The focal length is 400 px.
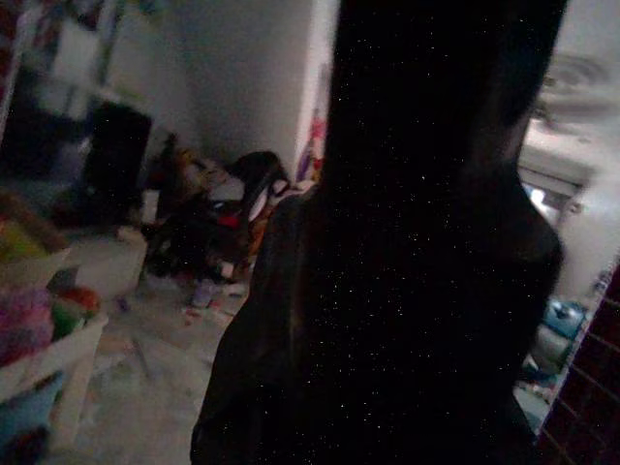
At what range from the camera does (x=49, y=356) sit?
0.90 metres

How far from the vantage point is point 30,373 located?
0.86 meters

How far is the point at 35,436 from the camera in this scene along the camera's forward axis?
1.04m

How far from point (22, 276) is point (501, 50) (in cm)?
112.9

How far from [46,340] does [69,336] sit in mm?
69

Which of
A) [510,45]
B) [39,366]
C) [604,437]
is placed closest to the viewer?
[510,45]

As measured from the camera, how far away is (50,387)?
3.527ft

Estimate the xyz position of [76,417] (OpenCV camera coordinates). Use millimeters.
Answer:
(-659, 522, 1103)

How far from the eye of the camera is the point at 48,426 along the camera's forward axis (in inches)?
42.33

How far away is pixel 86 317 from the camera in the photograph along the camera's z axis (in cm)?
105.3

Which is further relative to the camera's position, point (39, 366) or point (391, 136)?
point (39, 366)

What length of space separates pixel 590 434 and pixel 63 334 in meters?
1.06

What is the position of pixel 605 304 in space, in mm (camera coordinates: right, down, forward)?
(392, 97, 518)

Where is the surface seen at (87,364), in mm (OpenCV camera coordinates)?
(-612, 366, 1077)

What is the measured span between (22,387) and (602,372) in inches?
41.91

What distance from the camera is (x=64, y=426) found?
1078 millimetres

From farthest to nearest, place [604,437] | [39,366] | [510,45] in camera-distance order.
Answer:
[39,366], [604,437], [510,45]

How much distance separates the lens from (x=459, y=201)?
0.176 feet

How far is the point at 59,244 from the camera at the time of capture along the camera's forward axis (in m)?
1.04

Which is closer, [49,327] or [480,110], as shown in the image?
[480,110]

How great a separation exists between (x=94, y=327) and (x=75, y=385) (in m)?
0.18

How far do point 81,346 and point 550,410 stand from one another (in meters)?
1.04
